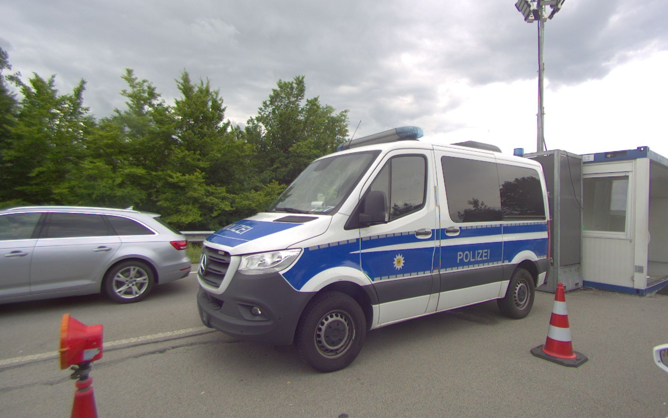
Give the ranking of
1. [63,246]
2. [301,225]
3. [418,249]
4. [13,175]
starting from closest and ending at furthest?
[301,225], [418,249], [63,246], [13,175]

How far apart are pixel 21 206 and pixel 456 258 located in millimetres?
15270

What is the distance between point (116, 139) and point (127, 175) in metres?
2.30

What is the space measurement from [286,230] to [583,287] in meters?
6.95

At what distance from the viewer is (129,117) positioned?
14104 millimetres

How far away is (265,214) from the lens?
3.70 meters

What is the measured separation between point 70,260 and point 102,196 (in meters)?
9.89

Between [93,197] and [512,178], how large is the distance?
45.4 ft

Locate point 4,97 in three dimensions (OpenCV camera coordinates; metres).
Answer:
(-12.43, -4.02, 13.11)

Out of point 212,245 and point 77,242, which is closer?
point 212,245

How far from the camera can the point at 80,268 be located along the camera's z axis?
16.2ft

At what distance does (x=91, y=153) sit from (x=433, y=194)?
14.5 metres

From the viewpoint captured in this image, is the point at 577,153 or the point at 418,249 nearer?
the point at 418,249

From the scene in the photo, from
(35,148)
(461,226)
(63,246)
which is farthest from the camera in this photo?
(35,148)

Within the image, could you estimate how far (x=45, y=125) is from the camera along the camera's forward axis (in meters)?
13.9

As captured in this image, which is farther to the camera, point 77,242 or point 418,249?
point 77,242

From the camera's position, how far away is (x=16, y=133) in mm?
11972

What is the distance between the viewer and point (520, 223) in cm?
501

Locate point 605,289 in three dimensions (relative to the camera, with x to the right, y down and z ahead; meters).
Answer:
(5.48, 1.56, 6.88)

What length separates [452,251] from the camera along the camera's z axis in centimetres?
414

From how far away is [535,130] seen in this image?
7475 mm

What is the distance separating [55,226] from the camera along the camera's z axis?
5036mm

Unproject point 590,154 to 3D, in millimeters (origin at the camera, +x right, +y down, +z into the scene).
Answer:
(5452, -1107, 7275)
